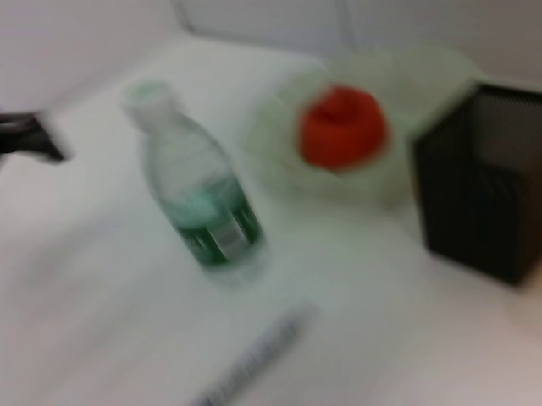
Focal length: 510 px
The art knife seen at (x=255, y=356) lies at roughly 35 cm from the camera.
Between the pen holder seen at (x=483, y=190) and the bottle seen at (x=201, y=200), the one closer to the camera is the pen holder.
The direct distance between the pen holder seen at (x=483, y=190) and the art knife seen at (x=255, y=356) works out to 18 cm.
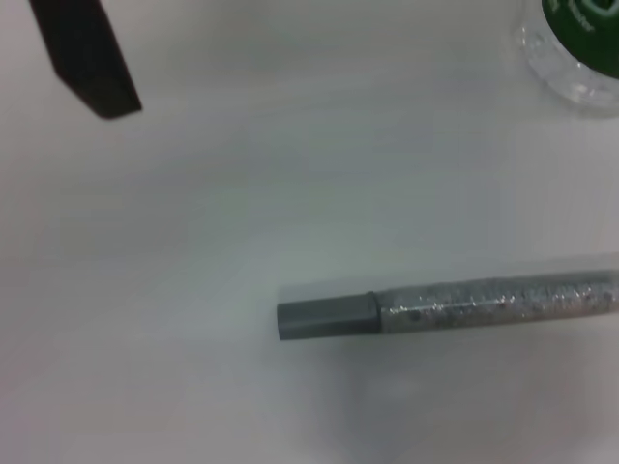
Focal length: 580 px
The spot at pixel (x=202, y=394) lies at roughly 19 cm from the camera.
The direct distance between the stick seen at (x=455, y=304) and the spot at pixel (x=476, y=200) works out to 4 cm.
